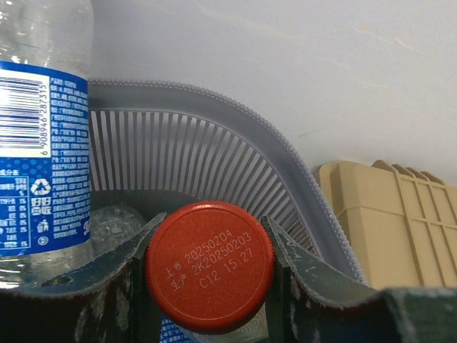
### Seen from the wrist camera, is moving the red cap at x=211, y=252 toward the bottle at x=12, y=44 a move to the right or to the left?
Left.

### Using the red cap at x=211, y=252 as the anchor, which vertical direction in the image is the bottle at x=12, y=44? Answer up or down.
Up.

